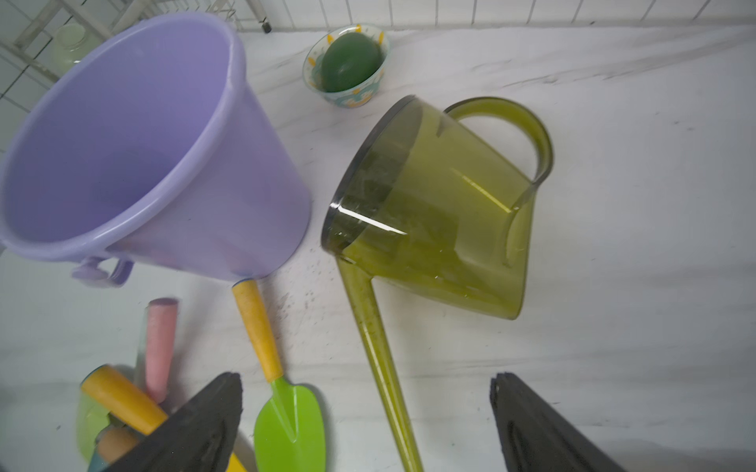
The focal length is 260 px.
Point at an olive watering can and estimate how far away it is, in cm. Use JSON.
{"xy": [429, 217], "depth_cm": 20.1}
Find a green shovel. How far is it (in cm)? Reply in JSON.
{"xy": [289, 435], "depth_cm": 25.2}
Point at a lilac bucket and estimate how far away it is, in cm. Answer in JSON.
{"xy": [148, 171], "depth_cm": 30.4}
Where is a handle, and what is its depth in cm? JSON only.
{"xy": [245, 290], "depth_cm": 28.2}
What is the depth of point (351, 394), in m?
0.254
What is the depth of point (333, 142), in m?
0.376
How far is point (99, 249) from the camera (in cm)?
15.9
